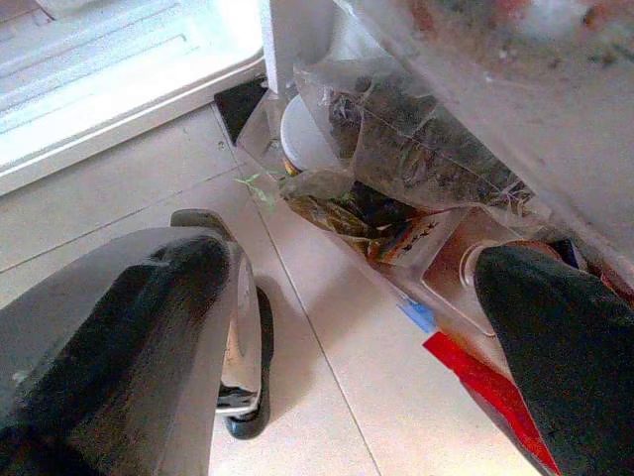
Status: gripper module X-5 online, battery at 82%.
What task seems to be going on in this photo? Unloading or loading a fridge
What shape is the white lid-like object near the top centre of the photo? Round
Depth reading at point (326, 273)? 0.594 meters
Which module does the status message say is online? X-5
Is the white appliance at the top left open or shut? Open
